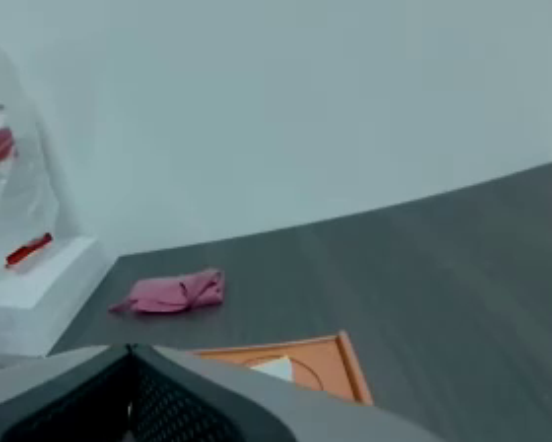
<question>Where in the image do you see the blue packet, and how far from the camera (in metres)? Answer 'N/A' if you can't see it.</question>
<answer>N/A</answer>
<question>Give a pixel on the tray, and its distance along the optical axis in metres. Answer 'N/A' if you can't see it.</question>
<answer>(x=324, y=362), 0.24 metres</answer>
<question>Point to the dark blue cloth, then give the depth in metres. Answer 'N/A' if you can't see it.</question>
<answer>N/A</answer>
